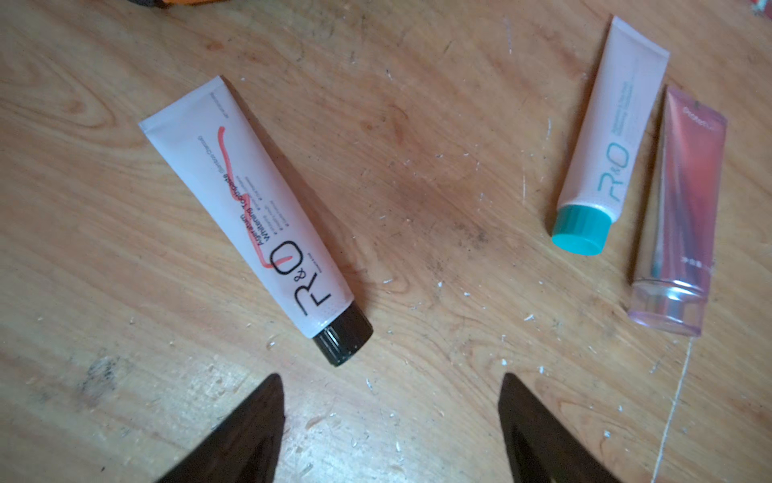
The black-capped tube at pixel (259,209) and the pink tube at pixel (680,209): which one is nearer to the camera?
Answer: the black-capped tube
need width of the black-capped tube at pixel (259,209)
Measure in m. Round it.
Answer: around 0.04 m
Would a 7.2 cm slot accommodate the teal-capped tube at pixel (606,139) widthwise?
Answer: yes
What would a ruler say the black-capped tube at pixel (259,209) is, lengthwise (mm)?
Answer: around 160 mm
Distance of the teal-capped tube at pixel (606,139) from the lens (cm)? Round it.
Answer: around 17 cm
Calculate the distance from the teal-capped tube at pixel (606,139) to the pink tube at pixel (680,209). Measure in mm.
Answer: around 72 mm
